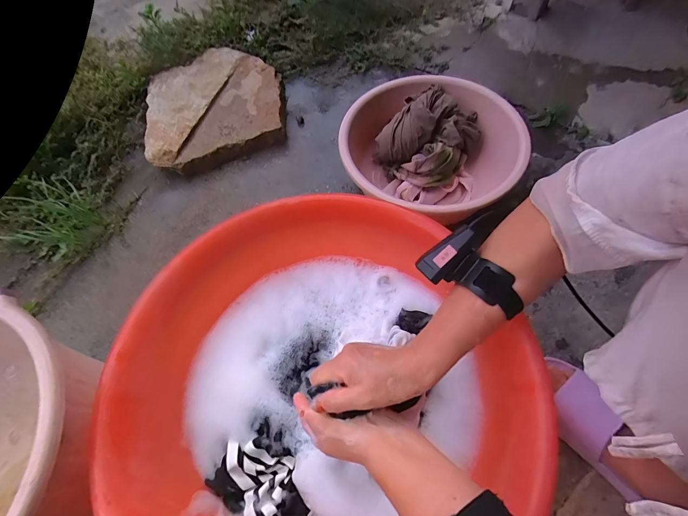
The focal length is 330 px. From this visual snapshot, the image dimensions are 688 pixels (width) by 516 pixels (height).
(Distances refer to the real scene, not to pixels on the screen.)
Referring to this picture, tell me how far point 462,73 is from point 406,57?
0.572ft

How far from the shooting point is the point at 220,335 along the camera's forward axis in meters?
0.55

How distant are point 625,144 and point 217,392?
559mm

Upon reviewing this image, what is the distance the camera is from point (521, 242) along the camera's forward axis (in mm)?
316

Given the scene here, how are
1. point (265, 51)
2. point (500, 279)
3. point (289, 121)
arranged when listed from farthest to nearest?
point (265, 51), point (289, 121), point (500, 279)

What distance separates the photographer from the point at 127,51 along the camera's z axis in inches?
42.57

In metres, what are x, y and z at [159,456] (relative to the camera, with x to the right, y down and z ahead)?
(-0.236, 0.253, 0.419)

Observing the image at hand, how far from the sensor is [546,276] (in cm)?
31.5

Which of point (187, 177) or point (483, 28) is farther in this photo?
point (483, 28)

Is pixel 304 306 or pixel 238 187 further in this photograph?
pixel 238 187

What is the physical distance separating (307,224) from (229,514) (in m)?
0.42

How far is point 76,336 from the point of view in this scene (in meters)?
0.63

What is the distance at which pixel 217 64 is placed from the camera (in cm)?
97.9

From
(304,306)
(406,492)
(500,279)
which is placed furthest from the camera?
(304,306)

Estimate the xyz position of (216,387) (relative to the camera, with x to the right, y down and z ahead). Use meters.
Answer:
(-0.195, 0.197, 0.501)

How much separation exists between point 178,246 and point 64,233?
23.8 cm

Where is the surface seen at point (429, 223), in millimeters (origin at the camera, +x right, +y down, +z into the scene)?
(126, -51, 486)

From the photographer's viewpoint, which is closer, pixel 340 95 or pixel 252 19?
pixel 340 95

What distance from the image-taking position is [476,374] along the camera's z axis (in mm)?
474

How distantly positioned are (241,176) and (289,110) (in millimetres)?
258

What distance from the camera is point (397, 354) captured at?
33.5 centimetres

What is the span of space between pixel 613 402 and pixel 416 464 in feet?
0.60

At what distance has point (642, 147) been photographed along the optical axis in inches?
9.37
